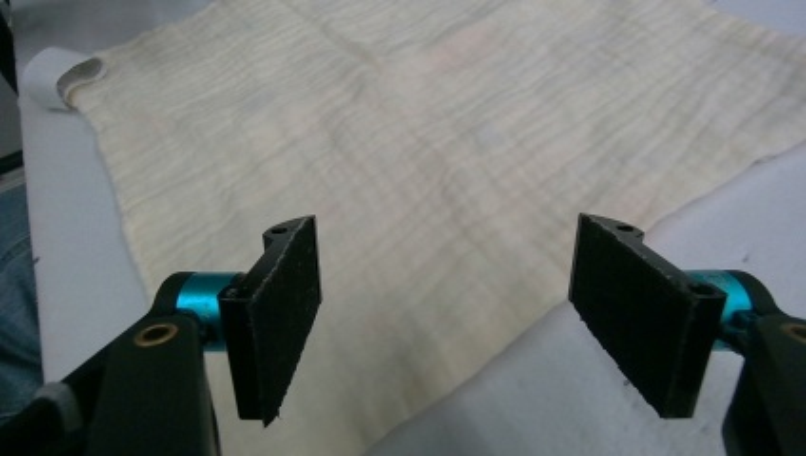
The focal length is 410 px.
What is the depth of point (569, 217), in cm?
15.1
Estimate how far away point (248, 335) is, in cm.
6.6
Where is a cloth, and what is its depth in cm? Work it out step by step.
Position in the image: (443, 122)
Edges: (148, 287), (752, 26)
Size in pixels = sqrt((752 - 148)^2 + (287 - 26)^2) = 658 px
True size ≈ 29.3 cm
Depth = focal length * true size / size in pixels = 410 * 29.3 / 658 = 18.3 cm
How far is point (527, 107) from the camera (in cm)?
18.6
